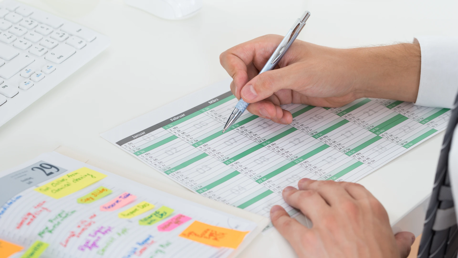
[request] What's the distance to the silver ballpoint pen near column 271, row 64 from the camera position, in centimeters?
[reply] It's about 59.2 cm away.
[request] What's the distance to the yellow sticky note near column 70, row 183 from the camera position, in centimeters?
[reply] It's about 47.7 cm away.
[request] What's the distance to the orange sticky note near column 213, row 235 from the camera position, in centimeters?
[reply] It's about 44.1 cm away.
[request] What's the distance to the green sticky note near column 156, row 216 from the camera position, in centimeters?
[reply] It's about 45.2 cm away.
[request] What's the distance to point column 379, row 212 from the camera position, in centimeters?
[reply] It's about 46.2 cm away.
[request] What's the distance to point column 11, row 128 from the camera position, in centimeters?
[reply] It's about 55.9 cm away.
